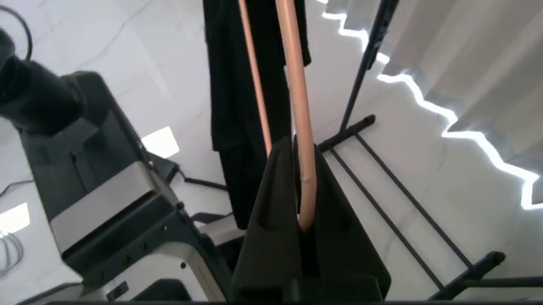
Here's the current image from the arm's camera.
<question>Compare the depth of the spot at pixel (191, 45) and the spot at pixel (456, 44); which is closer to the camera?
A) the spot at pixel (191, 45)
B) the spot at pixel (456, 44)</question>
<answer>B</answer>
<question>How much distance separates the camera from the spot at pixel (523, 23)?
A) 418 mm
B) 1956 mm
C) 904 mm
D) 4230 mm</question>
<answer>C</answer>
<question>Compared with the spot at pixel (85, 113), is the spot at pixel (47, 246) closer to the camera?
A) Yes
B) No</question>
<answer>B</answer>
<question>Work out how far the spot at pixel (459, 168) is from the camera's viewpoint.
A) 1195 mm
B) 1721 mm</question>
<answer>A</answer>
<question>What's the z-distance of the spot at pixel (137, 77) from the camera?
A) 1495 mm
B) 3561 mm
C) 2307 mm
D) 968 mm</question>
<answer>A</answer>
